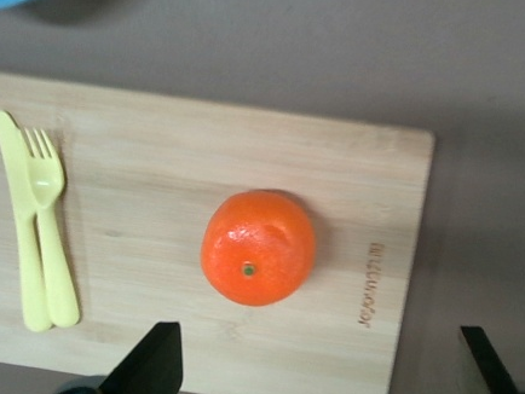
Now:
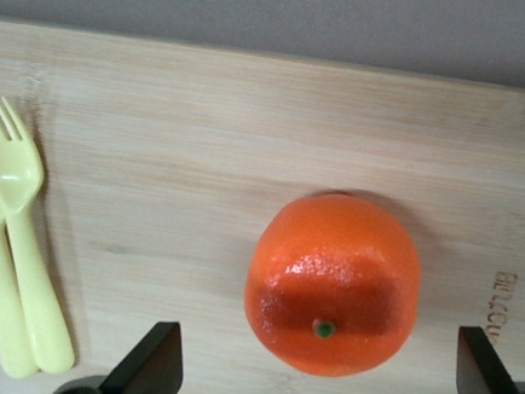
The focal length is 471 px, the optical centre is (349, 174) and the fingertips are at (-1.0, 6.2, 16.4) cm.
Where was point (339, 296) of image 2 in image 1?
[257, 250]
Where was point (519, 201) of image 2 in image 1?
[380, 195]
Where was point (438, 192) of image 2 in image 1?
[328, 190]
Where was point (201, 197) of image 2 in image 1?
[173, 196]
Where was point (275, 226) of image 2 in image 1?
[219, 210]
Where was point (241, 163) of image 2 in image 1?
[199, 172]
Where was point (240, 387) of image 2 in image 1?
[199, 333]
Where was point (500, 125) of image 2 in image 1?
[364, 146]
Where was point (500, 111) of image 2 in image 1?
[363, 138]
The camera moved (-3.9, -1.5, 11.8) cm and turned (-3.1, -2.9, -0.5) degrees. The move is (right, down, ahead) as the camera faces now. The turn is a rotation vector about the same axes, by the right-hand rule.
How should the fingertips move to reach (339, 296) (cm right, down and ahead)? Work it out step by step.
Same point in image 1: (257, 250)
Lens distortion: small
Corrected for the turn = (257, 250) rotated by (3.1, 2.9, 0.5) degrees = (282, 223)
Shift in y = 223 − 296 = -73 px
Pixels from centre = 223 − 174 = 49 px
Depth = (focal length × move down − pixels from centre × move ahead) ÷ shift = (471 × (-1.5) − 49 × 11.8) ÷ (-73) = (-706.5 − 578.2) ÷ (-73) = -1284.7 ÷ (-73) = 17.6 cm
Right of the camera = (x − centre x) × depth ÷ focal length = (339 − 349) × 17.6 ÷ 471 = -0.4 cm
Down from the camera = (y − centre y) × depth ÷ focal length = (296 − 174) × 17.6 ÷ 471 = 4.6 cm
Offset = (right, down, depth) − fingertips = (-0.4, 4.6, 17.6) − (-1.0, 6.2, 16.4) = (0.6, -1.6, 1.2) cm
Between the fingers? maybe
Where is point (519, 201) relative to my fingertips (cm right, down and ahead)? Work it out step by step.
Same point in image 1: (380, 195)
Lens distortion: small
Corrected for the turn = (380, 195) rotated by (3.1, 2.9, 0.5) degrees = (404, 170)
Shift in x = 404 − 519 = -115 px
Pixels from centre = 404 − 349 = 55 px
Depth = (focal length × move right − pixels from centre × move ahead) ÷ shift = (471 × (-3.9) − 55 × 11.8) ÷ (-115) = (-1836.9 − 649) ÷ (-115) = -2485.9 ÷ (-115) = 21.6 cm
Right of the camera = (x − centre x) × depth ÷ focal length = (519 − 349) × 21.6 ÷ 471 = 7.8 cm
Down from the camera = (y − centre y) × depth ÷ focal length = (201 − 174) × 21.6 ÷ 471 = 1.2 cm
Offset = (right, down, depth) − fingertips = (7.8, 1.2, 21.6) − (-1.0, 6.2, 16.4) = (8.8, -5.0, 5.2) cm
Between the fingers? no
